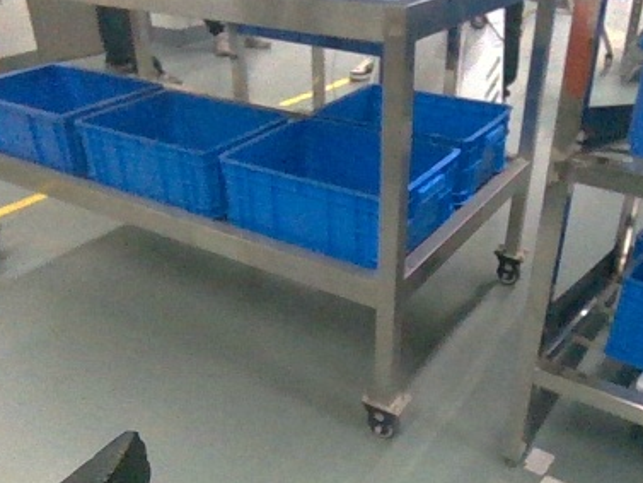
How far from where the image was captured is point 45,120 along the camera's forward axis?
1.785 meters

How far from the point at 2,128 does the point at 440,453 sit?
1428mm

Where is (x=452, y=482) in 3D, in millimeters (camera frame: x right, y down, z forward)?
(267, 491, 1359)

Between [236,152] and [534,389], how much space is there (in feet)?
2.646

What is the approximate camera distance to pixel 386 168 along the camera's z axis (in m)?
1.182

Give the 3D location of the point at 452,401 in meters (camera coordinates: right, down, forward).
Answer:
(0.307, 0.376, 1.574)

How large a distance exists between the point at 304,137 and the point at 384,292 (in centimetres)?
58.9

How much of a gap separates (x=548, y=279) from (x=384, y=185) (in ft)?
1.073

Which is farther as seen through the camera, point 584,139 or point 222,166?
point 222,166

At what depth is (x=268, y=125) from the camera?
1751 millimetres

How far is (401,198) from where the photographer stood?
3.961 ft

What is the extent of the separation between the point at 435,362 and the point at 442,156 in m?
0.528

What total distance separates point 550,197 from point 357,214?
0.374m

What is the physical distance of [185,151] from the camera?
1529 millimetres

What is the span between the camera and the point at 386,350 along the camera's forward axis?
53.37 inches

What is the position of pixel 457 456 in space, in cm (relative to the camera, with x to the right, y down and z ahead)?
(28.9, 45.8, 142.2)

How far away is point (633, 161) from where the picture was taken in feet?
3.431

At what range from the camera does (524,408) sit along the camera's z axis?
51.28 inches

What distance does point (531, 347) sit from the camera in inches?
48.60
